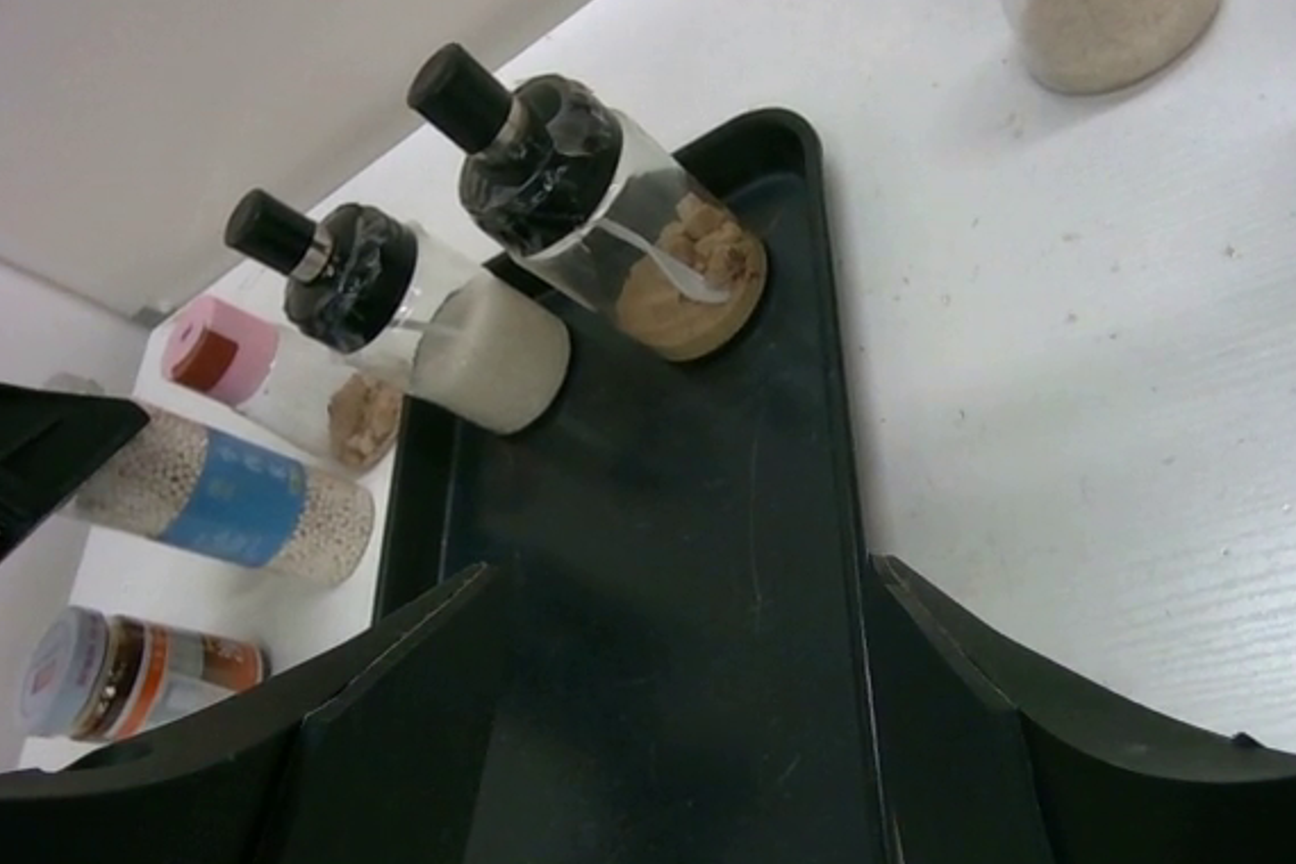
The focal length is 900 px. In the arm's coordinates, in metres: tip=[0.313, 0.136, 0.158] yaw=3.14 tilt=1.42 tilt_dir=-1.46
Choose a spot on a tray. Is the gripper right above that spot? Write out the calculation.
Tray: pixel (680, 826)
Where the gripper would land: (999, 726)
Offset right in the picture ≈ -0.110 m
Offset up in the picture ≈ -0.016 m
Picture right, in the arm's axes = (cos(yaw), sin(yaw)) = (cos(3.14), sin(3.14)) = (-1.000, 0.002)
Picture up, in the arm's axes = (-sin(yaw), cos(yaw)) = (-0.002, -1.000)
Move = offset right × picture right + offset up × picture up = -0.110 × (-1.000, 0.002) + (-0.016) × (-0.002, -1.000) = (0.110, 0.016) m
New position = tip + move = (0.313, 0.136) + (0.110, 0.016) = (0.423, 0.152) m
Distance to move = √(0.110² + 0.016²) = 0.111 m
Lined up (within 0.02 m)? 0.111 ≥ 0.02, so no
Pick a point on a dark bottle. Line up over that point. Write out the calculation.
Dark bottle: pixel (585, 201)
Where the gripper would land: (999, 726)
Offset right in the picture ≈ -0.071 m
Offset up in the picture ≈ 0.161 m
Picture right, in the arm's axes = (cos(yaw), sin(yaw)) = (cos(3.14), sin(3.14)) = (-1.000, 0.002)
Picture up, in the arm's axes = (-sin(yaw), cos(yaw)) = (-0.002, -1.000)
Move = offset right × picture right + offset up × picture up = -0.071 × (-1.000, 0.002) + 0.161 × (-0.002, -1.000) = (0.071, -0.161) m
New position = tip + move = (0.313, 0.136) + (0.071, -0.161) = (0.384, -0.025) m
Distance to move = √(0.071² + (-0.161)²) = 0.176 m
Lined up before the move (within 0.02 m)? 0.176 ≥ 0.02, so no
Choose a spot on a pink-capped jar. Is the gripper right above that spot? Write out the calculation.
Pink-capped jar: pixel (251, 364)
Where the gripper would land: (999, 726)
Offset right in the picture ≈ -0.298 m
Offset up in the picture ≈ 0.198 m
Picture right, in the arm's axes = (cos(yaw), sin(yaw)) = (cos(3.14), sin(3.14)) = (-1.000, 0.002)
Picture up, in the arm's axes = (-sin(yaw), cos(yaw)) = (-0.002, -1.000)
Move = offset right × picture right + offset up × picture up = -0.298 × (-1.000, 0.002) + 0.198 × (-0.002, -1.000) = (0.298, -0.199) m
New position = tip + move = (0.313, 0.136) + (0.298, -0.199) = (0.611, -0.063) m
Distance to move = √(0.298² + (-0.199)²) = 0.358 m
Lined up (within 0.02 m)? 0.358 ≥ 0.02, so no
